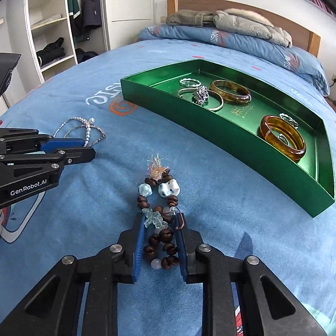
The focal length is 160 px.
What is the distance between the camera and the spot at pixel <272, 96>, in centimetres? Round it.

Roughly 24 cm from the viewpoint.

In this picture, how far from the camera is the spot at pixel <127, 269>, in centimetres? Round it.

It's about 6 cm away.

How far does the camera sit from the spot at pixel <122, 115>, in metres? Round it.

About 0.20 m.

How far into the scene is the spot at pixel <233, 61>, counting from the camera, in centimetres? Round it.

I'd say 48 cm.

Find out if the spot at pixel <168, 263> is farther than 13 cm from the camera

No

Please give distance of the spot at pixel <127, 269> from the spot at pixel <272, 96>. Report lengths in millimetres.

Roughly 349 mm.

